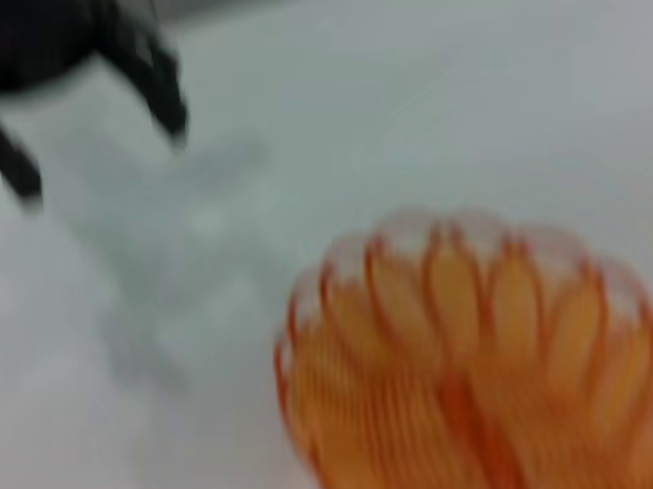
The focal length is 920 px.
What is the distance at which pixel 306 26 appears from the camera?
72.6 cm

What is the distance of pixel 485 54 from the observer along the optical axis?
0.642 metres

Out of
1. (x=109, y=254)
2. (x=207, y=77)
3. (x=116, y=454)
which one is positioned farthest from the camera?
(x=207, y=77)

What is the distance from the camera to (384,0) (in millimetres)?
739

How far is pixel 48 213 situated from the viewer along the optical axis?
22.55 inches

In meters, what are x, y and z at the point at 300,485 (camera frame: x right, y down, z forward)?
(-0.011, 0.099, 0.383)

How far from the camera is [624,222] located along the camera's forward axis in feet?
1.570

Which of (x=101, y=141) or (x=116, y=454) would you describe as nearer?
(x=116, y=454)

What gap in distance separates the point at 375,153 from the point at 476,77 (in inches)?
4.07

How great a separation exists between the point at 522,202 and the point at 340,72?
0.674 feet

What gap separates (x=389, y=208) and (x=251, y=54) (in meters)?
0.240

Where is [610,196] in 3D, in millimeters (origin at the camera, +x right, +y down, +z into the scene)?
(150, -26, 496)

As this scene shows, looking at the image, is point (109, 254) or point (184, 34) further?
point (184, 34)

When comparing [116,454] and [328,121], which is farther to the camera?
[328,121]

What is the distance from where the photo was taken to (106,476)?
40.2cm

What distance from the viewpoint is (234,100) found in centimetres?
64.9

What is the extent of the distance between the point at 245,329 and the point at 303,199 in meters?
0.109

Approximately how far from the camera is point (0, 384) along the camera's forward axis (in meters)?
0.457

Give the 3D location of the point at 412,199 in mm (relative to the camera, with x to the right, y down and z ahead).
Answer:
(48, -26, 523)

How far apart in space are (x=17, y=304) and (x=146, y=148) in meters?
0.155

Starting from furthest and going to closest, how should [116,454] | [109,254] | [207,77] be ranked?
[207,77], [109,254], [116,454]

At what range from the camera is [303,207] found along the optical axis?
53.4cm

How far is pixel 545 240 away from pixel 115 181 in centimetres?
27.4
